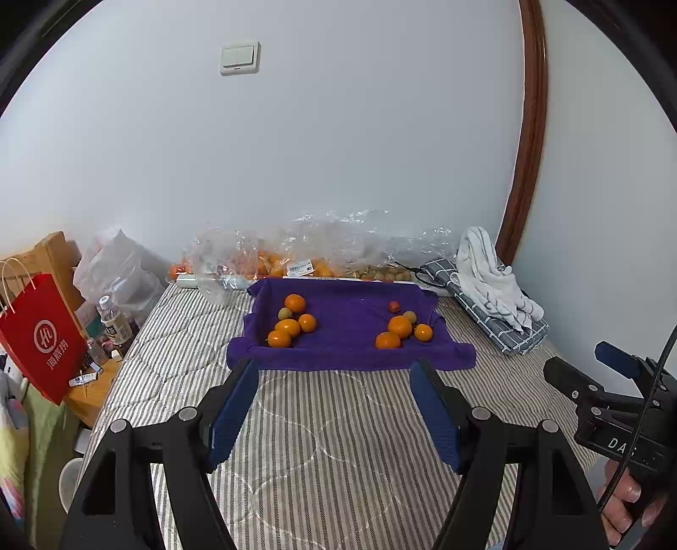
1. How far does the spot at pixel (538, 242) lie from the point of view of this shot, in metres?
0.582 m
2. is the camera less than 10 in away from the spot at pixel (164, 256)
No
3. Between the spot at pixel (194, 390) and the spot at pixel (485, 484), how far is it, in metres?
0.369 m
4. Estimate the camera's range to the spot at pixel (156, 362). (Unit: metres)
0.339 m
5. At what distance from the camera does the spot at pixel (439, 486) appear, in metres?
0.224 m
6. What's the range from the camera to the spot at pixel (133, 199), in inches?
20.0 in
